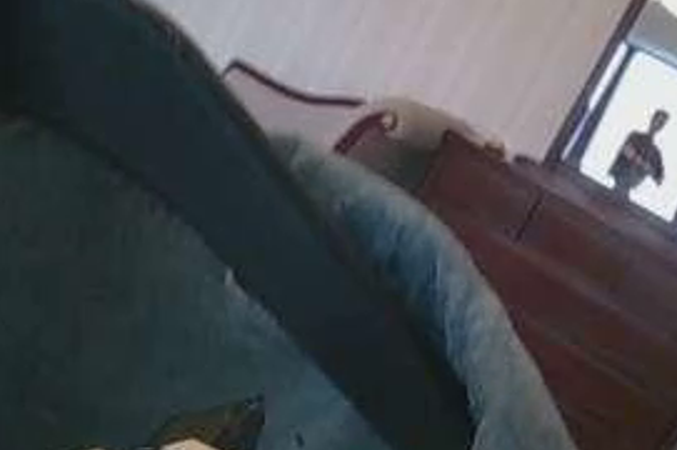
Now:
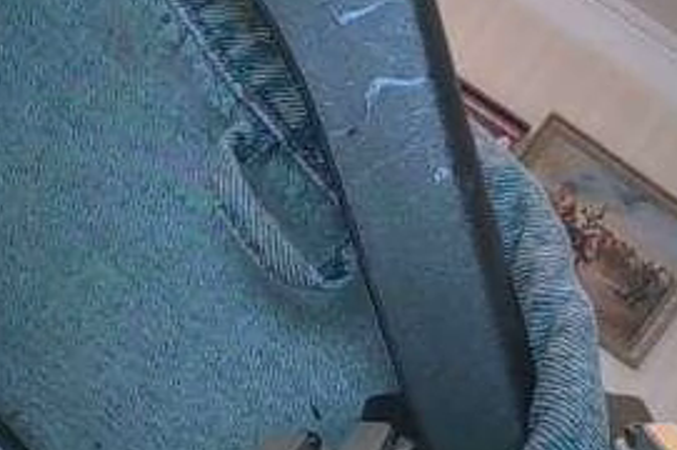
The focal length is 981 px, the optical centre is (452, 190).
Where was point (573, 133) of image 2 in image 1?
out of view
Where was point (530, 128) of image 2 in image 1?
out of view
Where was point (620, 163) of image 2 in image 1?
out of view
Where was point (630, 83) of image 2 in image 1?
out of view
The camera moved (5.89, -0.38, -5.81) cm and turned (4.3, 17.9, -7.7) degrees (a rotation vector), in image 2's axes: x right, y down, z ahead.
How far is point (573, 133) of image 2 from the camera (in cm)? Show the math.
In image 1: out of view, so can't triangulate
Estimated depth ~ 372.6 cm
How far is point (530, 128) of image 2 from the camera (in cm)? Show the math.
In image 1: out of view, so can't triangulate
Estimated depth ~ 373.4 cm
